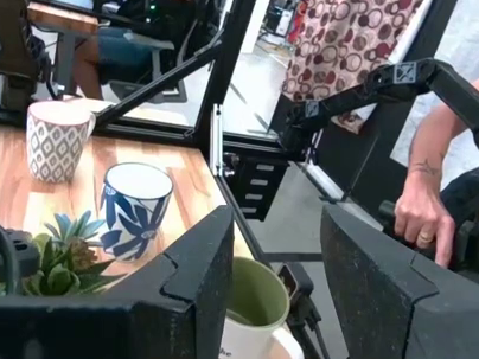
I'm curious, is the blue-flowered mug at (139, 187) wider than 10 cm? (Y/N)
N
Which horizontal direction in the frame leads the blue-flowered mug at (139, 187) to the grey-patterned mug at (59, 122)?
left
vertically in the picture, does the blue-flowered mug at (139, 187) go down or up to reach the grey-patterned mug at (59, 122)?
up
